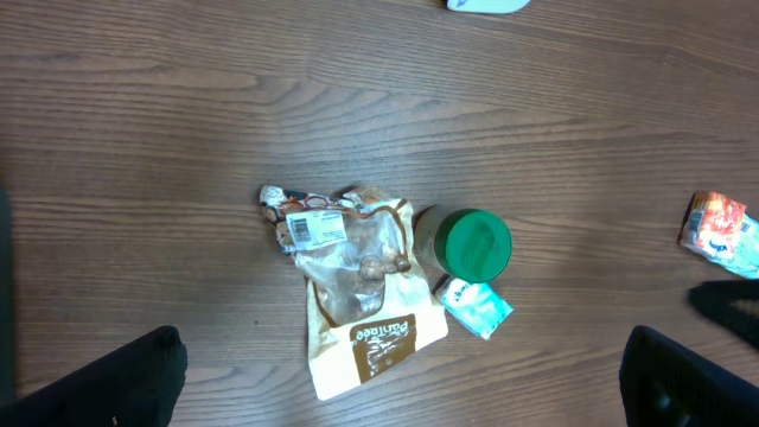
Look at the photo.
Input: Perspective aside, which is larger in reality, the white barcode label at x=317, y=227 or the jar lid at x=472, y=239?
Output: the jar lid
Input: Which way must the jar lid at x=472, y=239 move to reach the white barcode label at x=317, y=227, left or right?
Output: left
